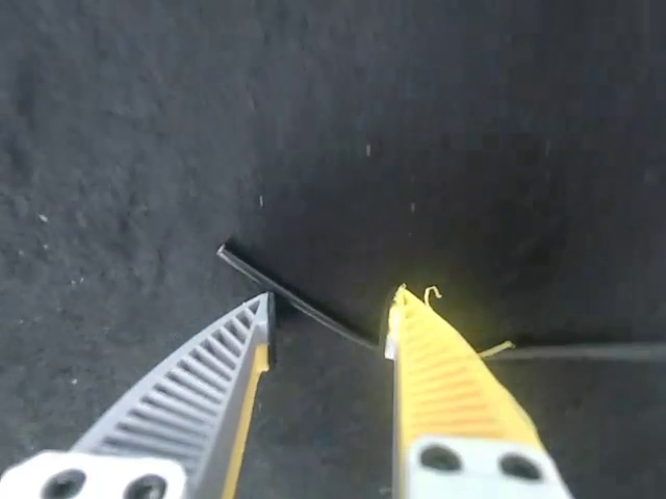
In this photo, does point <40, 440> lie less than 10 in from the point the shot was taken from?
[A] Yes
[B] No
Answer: [A]
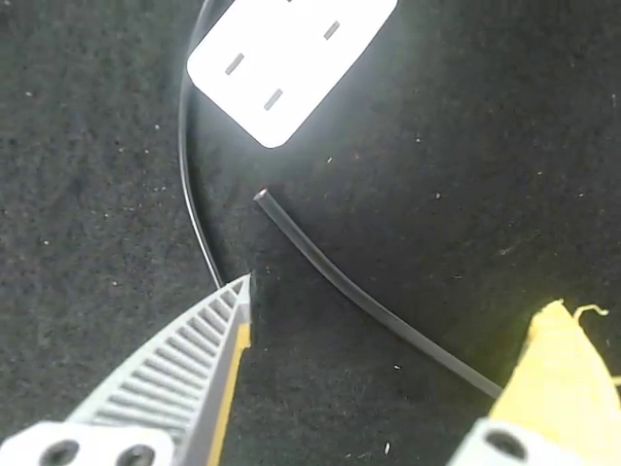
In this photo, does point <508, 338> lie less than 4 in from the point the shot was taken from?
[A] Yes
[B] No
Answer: [B]
